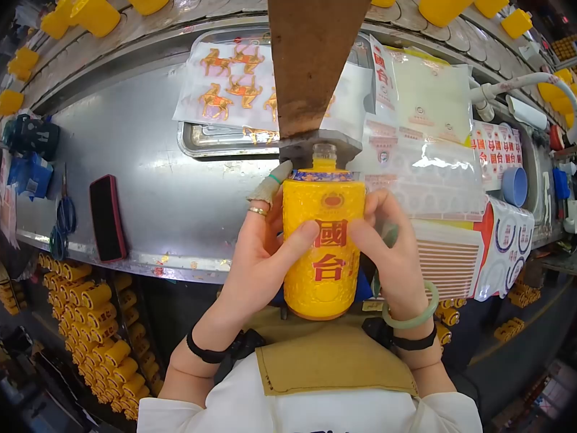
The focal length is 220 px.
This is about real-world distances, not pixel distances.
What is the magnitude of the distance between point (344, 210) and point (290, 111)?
9.8 centimetres

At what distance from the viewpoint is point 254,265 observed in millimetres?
196

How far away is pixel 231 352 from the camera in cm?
25.6

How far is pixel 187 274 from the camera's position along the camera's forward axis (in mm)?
344

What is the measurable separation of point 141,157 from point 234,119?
0.188 meters

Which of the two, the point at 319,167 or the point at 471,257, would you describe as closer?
the point at 319,167

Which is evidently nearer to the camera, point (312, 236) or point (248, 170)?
point (312, 236)

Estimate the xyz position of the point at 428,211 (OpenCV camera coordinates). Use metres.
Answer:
(0.243, -0.008, 0.330)

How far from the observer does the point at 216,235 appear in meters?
0.342

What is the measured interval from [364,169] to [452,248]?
0.778ft

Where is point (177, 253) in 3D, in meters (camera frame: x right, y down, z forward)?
(-0.188, 0.064, 0.342)

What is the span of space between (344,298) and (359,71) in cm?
36.5

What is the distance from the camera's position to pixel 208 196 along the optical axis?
1.110 ft

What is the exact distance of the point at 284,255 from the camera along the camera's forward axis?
0.640ft

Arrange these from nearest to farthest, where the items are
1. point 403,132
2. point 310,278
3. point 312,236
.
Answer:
point 312,236 → point 310,278 → point 403,132

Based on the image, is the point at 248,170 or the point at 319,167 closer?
the point at 319,167

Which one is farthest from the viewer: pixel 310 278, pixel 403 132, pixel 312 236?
pixel 403 132

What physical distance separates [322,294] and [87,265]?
46.09 inches

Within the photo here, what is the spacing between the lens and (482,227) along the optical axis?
1.106ft

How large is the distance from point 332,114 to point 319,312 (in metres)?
0.285

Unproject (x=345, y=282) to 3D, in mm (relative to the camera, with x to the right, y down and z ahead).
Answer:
(59, 69, 219)

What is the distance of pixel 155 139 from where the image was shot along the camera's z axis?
0.331m

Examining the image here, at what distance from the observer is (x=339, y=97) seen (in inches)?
12.65
